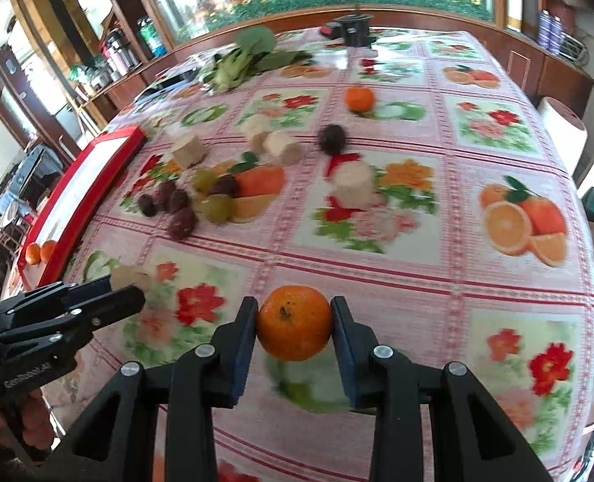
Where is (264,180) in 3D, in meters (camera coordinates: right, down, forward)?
(-0.028, -0.051, 0.209)

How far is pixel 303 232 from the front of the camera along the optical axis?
17.4 centimetres

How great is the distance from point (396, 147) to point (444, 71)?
0.204 meters

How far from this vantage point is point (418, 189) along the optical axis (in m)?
0.169

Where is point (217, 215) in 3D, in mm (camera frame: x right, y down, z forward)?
(-60, -20, 185)

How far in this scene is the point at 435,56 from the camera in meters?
0.277

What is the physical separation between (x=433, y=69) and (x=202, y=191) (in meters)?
0.343

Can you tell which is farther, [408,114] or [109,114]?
[109,114]

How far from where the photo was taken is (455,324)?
11.7 centimetres

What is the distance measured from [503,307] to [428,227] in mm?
74

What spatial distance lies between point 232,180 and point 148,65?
1567 millimetres

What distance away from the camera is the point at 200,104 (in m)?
0.335

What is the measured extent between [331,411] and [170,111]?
0.466 metres

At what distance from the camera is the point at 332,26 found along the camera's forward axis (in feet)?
1.230

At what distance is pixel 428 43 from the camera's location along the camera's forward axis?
12.07 inches

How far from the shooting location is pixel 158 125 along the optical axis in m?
0.344

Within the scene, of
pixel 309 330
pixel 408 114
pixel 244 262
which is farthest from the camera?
pixel 408 114

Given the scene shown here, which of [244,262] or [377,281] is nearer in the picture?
[377,281]

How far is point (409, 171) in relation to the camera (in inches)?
7.06

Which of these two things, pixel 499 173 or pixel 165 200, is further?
pixel 165 200

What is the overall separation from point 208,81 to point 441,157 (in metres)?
0.384

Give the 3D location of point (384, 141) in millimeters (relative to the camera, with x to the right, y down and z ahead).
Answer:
(78, -88, 202)

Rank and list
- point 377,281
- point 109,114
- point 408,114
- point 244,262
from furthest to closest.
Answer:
point 109,114 > point 408,114 > point 244,262 > point 377,281
